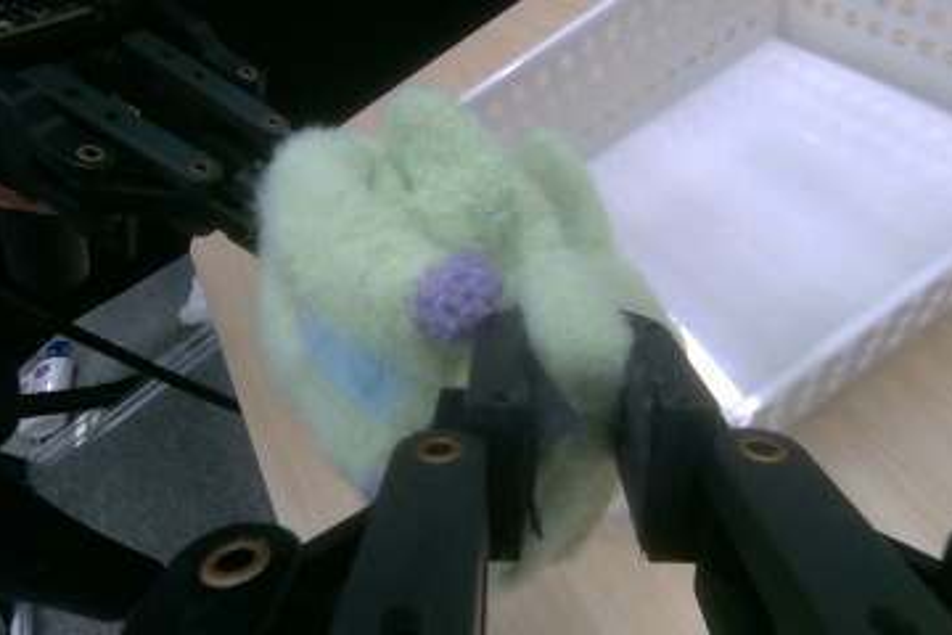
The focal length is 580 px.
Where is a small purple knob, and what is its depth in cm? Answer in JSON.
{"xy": [456, 292], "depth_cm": 8.8}
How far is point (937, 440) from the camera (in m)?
0.217
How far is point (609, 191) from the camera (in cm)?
33.2
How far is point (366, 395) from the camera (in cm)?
9.7
